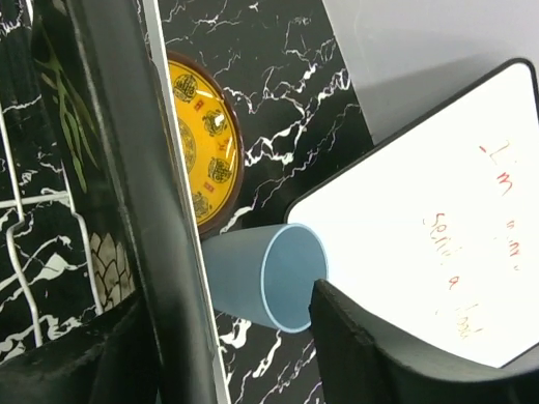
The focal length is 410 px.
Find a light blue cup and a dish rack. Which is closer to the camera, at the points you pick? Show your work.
Light blue cup: at (283, 258), depth ≈ 33.1 cm
Dish rack: at (16, 201), depth ≈ 25.9 cm
Compare the depths: 25.9 < 33.1
Closer: dish rack
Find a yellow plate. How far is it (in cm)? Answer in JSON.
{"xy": [211, 139], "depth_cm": 36.8}
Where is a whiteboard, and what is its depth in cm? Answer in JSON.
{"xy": [437, 228], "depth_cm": 45.1}
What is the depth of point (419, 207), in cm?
43.3
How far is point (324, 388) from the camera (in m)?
0.125
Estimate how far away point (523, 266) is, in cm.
51.1
